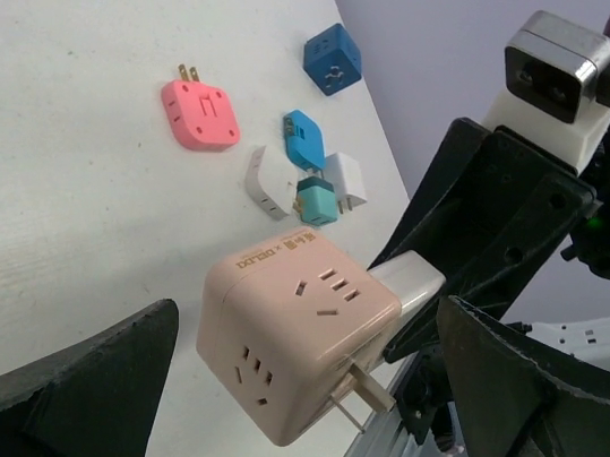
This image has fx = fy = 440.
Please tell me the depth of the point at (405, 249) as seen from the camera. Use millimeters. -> 238 millimeters
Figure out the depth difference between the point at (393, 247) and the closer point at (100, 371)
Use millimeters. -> 136 millimeters
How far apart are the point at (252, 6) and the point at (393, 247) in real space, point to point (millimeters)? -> 416 millimeters
